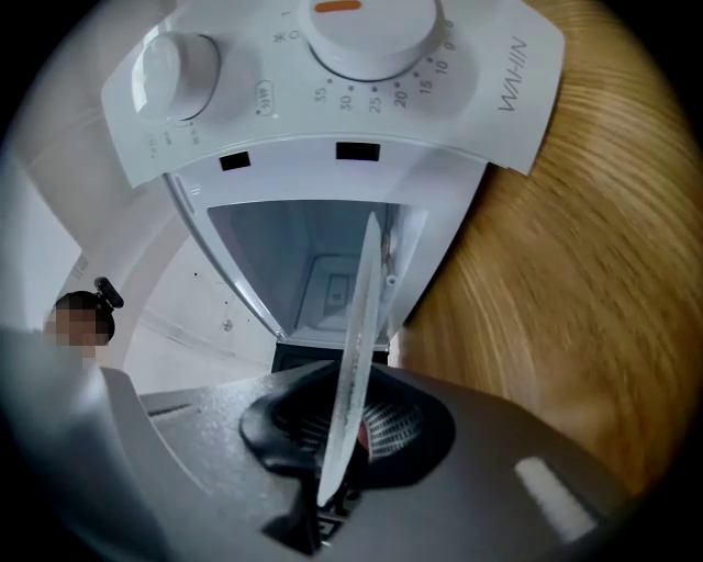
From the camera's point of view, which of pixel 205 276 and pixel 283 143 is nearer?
pixel 283 143

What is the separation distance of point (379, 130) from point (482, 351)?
15.8cm

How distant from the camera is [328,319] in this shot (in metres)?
0.367

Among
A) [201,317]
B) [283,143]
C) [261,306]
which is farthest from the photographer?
[201,317]

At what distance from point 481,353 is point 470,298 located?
0.046m

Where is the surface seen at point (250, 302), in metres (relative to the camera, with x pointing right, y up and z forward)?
(-0.147, -0.036, 0.217)

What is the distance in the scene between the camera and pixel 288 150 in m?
0.077

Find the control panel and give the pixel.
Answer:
(328, 78)

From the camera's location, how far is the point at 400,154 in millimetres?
78

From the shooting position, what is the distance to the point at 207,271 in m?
2.426

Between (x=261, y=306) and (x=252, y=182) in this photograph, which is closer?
(x=252, y=182)

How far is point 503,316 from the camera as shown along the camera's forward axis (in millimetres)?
83

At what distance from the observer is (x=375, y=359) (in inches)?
12.52

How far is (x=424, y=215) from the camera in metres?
0.110

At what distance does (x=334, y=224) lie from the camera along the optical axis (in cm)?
41.2

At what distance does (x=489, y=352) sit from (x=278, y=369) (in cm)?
34.0

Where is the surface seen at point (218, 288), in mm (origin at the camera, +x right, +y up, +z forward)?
(-2574, -206, 2669)

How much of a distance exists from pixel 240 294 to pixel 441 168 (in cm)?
25.6
